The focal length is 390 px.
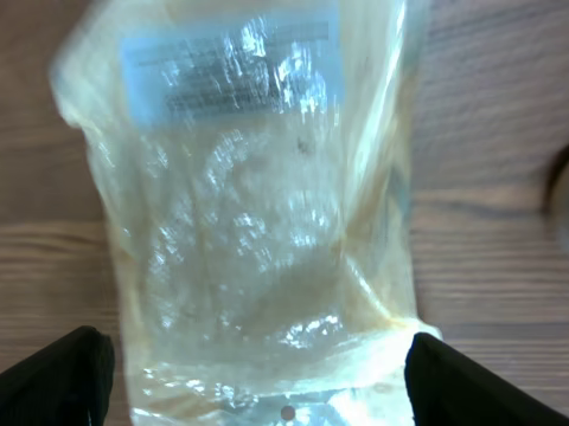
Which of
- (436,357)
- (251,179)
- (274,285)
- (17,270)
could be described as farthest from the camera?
(17,270)

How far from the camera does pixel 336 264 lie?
168 millimetres

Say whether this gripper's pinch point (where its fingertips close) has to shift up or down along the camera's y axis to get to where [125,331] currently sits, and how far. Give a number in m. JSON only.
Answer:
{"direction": "down", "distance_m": 0.034}

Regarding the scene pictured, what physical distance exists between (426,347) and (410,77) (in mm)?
119

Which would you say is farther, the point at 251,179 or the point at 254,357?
the point at 254,357

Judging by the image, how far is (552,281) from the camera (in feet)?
0.636

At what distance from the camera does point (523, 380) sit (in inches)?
8.36

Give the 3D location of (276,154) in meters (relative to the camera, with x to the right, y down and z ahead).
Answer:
(-0.003, -0.021, 0.142)

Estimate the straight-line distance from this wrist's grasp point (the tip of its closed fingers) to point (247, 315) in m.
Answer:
0.079

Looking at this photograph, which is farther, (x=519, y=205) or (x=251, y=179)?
(x=519, y=205)

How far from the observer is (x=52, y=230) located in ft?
0.642

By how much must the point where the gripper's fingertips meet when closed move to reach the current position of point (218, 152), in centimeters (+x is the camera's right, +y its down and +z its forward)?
(-1.6, -5.7, 4.6)

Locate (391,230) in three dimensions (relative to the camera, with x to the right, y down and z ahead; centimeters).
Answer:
(5.1, 0.8, 18.8)

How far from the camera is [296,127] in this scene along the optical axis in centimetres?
13.8

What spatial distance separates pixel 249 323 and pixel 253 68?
10.9 centimetres

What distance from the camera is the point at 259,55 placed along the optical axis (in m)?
0.130

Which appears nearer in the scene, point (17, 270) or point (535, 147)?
point (535, 147)

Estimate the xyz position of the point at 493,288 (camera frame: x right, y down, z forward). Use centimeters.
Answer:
(10.2, 3.7, 19.6)

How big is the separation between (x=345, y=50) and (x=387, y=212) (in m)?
0.081

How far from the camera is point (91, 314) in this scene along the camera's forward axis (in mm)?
211

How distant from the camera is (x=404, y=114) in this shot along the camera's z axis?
0.562 feet

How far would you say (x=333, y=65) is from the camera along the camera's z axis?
13.4 centimetres

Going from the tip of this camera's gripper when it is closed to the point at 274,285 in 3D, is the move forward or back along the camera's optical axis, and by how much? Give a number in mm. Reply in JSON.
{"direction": "forward", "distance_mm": 73}

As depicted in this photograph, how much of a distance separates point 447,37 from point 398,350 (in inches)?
5.40

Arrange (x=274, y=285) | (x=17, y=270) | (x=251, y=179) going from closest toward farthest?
1. (x=251, y=179)
2. (x=274, y=285)
3. (x=17, y=270)

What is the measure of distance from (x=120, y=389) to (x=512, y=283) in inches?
8.92
